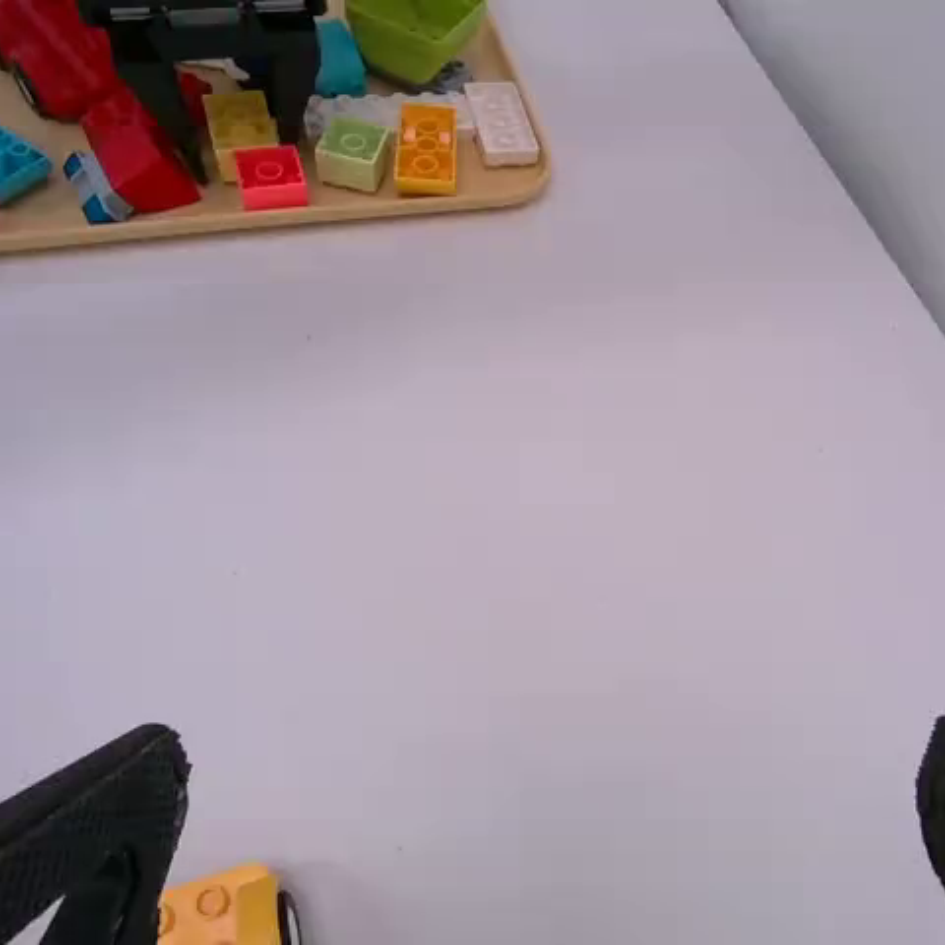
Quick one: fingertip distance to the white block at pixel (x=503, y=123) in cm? 43.9 centimeters.
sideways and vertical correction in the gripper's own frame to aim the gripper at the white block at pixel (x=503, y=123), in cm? 3.3 centimeters left, 6.5 centimeters up.
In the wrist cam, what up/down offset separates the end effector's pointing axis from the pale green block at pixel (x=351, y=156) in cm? 5.0 centimeters up.
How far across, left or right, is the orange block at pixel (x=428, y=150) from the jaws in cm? 7.1 centimeters left.
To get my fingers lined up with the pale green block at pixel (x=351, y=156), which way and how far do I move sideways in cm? 11.0 centimeters left.
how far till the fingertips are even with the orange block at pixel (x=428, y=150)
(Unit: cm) 38.5 centimeters.
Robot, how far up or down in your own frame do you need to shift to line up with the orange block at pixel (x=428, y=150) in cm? 5.2 centimeters up.
